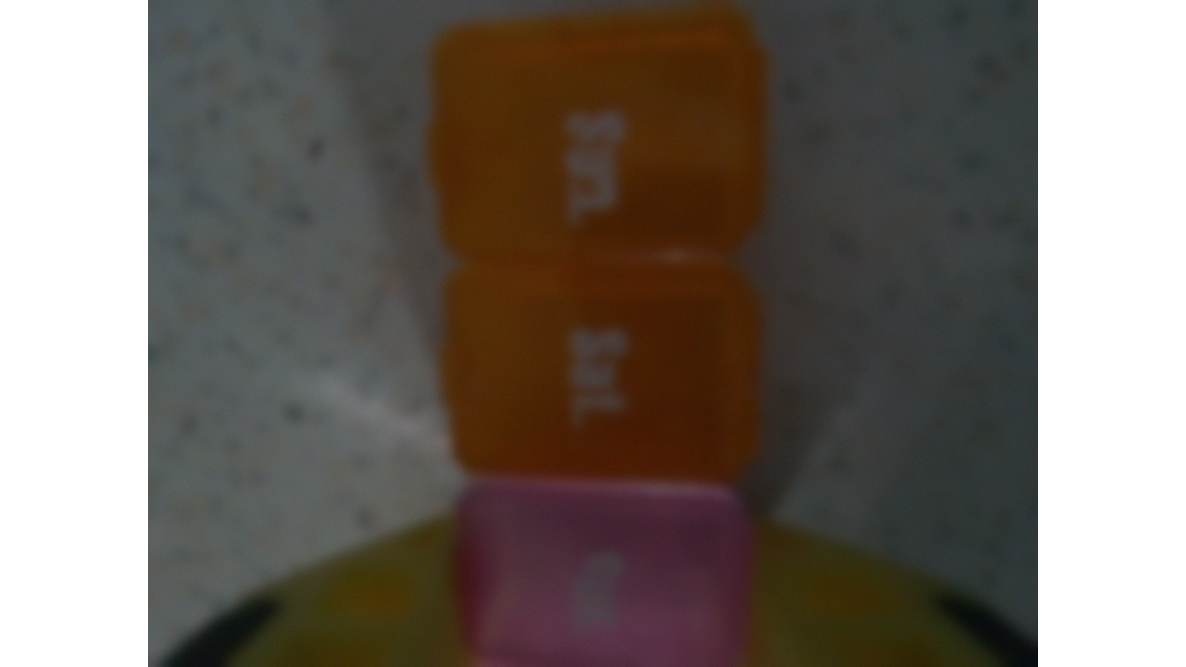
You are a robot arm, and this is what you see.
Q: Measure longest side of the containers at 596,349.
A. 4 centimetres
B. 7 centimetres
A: A.
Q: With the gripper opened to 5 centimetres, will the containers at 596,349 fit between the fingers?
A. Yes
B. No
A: A.
